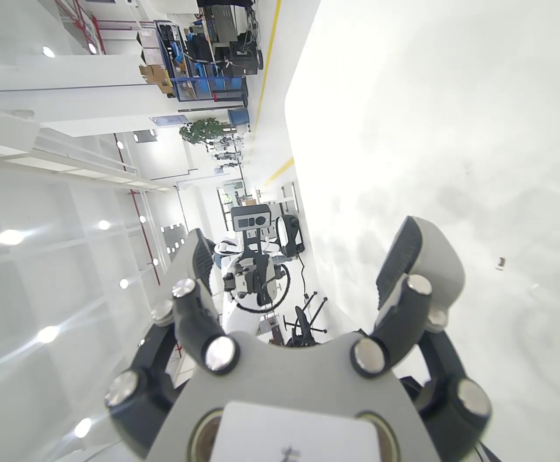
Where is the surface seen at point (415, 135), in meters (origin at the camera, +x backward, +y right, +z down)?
(-0.200, 0.122, -0.082)

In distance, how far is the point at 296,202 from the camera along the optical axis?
117.31 inches

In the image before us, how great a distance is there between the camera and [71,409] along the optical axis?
3.149 meters

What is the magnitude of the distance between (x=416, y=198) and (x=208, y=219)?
7.019 metres

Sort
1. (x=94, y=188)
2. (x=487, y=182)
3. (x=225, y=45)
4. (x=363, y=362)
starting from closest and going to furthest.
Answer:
(x=363, y=362)
(x=487, y=182)
(x=225, y=45)
(x=94, y=188)

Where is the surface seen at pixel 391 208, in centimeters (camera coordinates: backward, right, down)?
(-25.1, 12.2, -1.0)

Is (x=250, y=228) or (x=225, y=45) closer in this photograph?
(x=250, y=228)

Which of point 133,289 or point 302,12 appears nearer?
point 302,12

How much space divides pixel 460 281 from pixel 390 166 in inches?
7.55

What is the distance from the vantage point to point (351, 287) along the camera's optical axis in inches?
15.71

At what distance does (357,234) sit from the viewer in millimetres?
339

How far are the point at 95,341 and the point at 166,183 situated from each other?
4290 millimetres

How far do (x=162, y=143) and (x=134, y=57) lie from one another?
256.9 centimetres

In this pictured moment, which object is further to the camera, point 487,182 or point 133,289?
point 133,289

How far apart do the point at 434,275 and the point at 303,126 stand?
1.557 ft

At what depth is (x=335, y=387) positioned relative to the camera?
0.054 metres

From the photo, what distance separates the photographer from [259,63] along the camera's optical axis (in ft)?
10.365

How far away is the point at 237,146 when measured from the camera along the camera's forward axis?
6.280 metres

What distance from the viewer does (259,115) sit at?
12.912ft

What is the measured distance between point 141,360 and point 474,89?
0.815 feet

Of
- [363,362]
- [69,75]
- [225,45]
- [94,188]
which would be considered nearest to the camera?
[363,362]

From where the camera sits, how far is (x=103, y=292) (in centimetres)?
426.7

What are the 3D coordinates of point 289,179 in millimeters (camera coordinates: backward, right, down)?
(-3025, -108, -569)
